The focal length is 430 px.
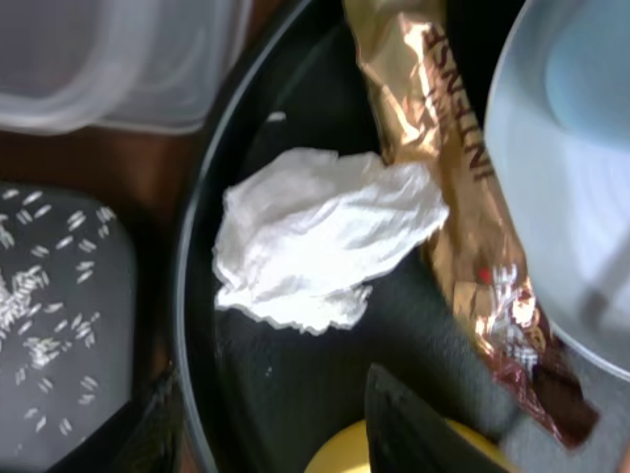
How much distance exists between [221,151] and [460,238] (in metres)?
0.093

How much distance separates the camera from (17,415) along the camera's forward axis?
20.3 cm

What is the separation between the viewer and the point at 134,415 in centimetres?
6.8

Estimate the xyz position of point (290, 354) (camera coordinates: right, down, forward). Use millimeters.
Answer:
(-11, 53, 193)

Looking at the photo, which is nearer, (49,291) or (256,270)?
(256,270)

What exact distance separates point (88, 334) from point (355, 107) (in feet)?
0.524

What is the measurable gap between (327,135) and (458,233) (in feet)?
0.213

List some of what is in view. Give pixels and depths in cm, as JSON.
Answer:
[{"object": "round black tray", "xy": [252, 355], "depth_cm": 19.3}, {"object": "gold-brown wrapper", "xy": [473, 197], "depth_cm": 14.5}, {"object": "crumpled white napkin", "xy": [323, 237], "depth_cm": 14.1}, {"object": "pale plate", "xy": [607, 184], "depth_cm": 17.4}]

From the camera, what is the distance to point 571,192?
17.5 cm

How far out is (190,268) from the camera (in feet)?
0.564

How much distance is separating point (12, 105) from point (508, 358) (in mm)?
224

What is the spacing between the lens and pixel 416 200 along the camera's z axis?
5.71 inches

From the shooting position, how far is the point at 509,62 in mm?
165

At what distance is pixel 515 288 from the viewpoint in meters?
0.146

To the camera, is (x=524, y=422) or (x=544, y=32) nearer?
(x=544, y=32)

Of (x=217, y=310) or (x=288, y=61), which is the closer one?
(x=288, y=61)

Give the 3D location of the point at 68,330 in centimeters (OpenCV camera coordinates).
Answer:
(-11.8, 4.5, 19.4)

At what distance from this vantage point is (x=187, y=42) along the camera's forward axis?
6.77 inches
